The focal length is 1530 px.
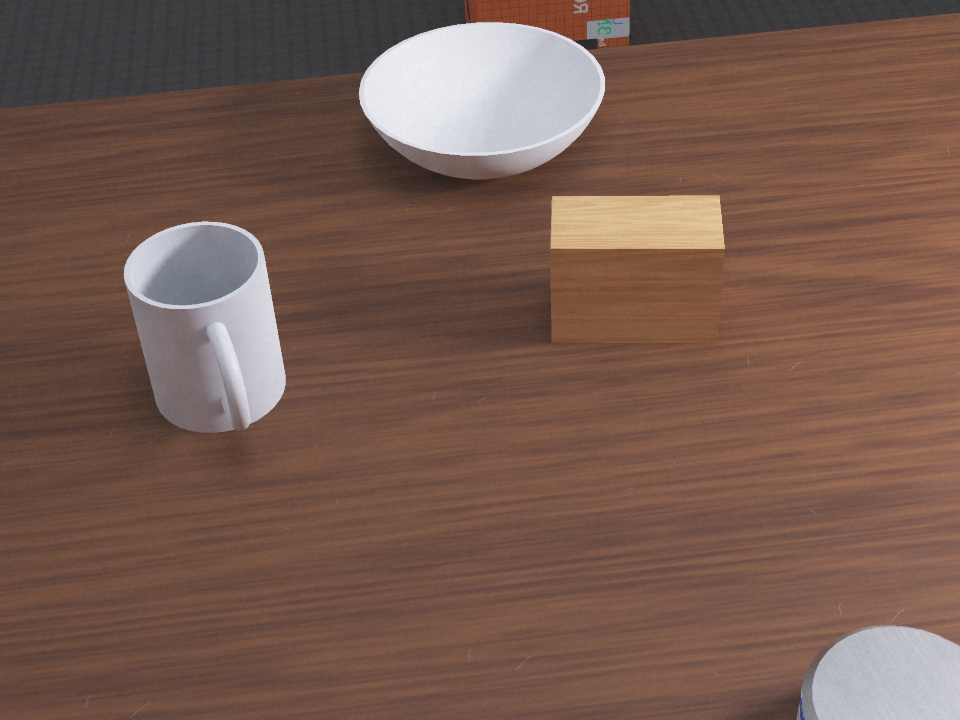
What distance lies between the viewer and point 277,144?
3.364 ft

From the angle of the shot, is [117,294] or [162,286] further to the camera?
[117,294]

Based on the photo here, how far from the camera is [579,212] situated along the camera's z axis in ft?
2.764

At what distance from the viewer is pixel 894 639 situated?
660mm

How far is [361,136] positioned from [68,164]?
7.70 inches

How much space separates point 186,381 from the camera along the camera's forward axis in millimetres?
799

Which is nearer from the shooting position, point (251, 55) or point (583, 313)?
point (583, 313)

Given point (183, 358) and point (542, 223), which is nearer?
point (183, 358)

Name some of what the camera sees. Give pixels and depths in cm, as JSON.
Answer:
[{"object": "bowl", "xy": [482, 97], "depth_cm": 104.3}]

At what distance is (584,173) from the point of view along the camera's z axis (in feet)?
3.233

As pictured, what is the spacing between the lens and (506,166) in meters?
0.939

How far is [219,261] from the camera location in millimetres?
832

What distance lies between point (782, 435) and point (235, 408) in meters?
0.284

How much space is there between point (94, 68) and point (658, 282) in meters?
2.094

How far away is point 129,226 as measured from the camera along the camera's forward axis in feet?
3.164

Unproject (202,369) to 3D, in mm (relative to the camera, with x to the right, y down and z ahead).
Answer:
(-144, 5, 793)

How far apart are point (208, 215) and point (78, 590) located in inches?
11.94

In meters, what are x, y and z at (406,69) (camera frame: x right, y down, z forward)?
(-0.049, -0.195, 1.028)
